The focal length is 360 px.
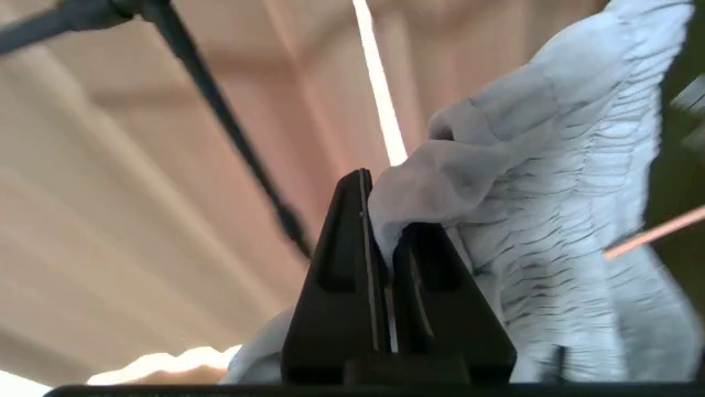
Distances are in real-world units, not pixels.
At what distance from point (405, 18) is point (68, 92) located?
46.7 cm

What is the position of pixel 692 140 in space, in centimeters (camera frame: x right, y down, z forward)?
(42.3, -7.1, 43.1)

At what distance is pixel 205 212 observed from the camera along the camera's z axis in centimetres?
68.1

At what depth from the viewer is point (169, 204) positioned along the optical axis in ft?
2.17

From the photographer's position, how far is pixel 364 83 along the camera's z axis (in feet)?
1.60

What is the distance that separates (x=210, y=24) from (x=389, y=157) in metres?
0.31

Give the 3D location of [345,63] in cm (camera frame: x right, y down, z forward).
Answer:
(-0.1, -17.9, 47.3)

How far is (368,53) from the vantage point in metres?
0.45

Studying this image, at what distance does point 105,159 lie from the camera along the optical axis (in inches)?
22.81

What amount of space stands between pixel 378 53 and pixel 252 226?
1.464 feet

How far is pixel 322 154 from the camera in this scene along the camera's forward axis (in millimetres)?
633

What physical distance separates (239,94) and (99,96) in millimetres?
202

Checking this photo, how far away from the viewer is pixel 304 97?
0.55m

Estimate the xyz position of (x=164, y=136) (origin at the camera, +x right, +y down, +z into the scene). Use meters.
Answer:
(-0.283, -0.098, 0.560)

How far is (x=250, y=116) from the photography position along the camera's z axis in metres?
0.52

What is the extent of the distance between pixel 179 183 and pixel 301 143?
228mm

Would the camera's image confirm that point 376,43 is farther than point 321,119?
No

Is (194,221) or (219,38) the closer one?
(219,38)

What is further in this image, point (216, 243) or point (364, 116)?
point (216, 243)

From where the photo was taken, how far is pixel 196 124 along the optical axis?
563 mm

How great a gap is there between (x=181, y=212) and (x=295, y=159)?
0.842 ft
